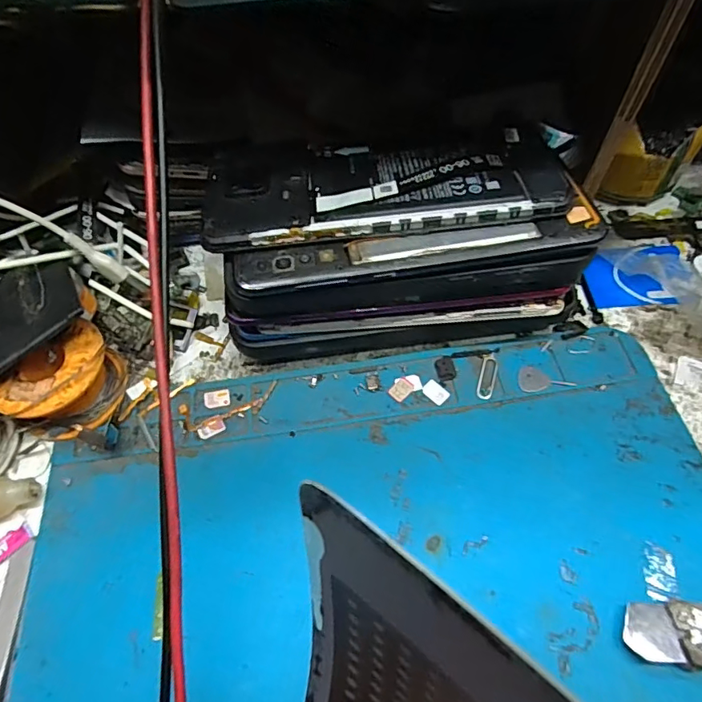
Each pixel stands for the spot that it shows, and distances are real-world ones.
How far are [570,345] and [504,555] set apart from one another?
11.5 centimetres

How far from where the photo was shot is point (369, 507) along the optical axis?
0.736ft

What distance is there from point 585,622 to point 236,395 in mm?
180

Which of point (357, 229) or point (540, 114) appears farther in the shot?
point (540, 114)

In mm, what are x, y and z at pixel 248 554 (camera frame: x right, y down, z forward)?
(-43, 85, 212)

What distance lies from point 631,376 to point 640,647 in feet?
0.406

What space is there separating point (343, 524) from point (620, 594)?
115mm

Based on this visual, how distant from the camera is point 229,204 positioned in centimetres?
21.9

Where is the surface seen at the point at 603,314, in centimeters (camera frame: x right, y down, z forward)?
(13.9, -2.0, 27.9)

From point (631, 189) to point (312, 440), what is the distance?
0.812 feet

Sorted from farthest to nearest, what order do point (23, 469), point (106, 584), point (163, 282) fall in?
point (23, 469) → point (106, 584) → point (163, 282)

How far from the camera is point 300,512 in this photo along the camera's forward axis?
0.223 metres

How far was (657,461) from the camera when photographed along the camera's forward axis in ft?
0.764

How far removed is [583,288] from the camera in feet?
0.944

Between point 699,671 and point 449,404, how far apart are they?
0.450ft

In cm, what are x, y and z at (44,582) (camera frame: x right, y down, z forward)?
(-12.7, 9.6, 20.9)

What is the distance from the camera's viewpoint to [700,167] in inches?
13.45

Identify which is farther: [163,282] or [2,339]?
[2,339]

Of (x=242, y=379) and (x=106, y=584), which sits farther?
(x=242, y=379)

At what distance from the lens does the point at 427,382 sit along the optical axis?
25.5 centimetres

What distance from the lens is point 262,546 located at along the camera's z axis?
8.45 inches

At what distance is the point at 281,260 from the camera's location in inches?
8.26

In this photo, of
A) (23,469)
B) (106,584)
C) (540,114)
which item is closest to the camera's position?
(106,584)
